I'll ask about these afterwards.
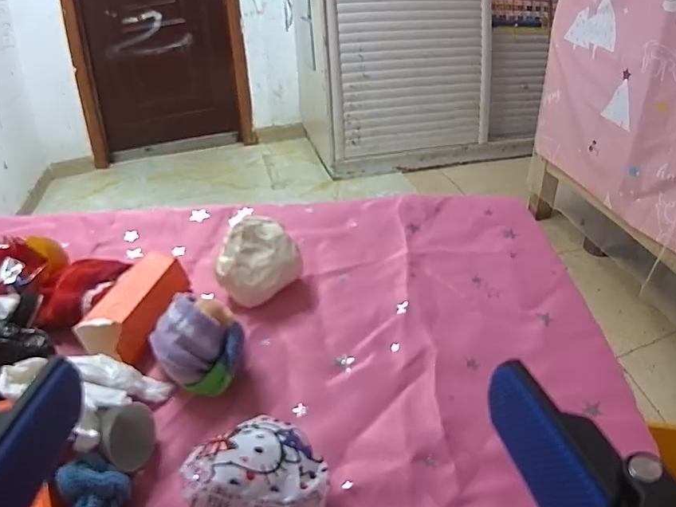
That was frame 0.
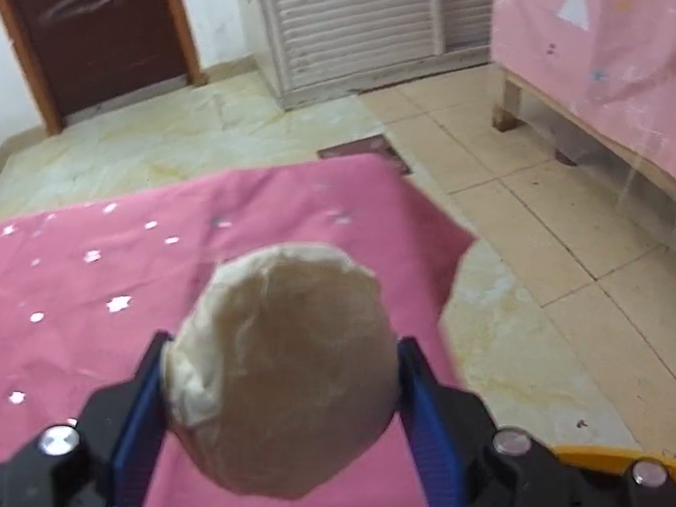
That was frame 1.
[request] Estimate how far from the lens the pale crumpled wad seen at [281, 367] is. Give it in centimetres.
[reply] 9.2 centimeters
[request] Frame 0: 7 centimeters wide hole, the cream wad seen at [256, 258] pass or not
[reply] yes
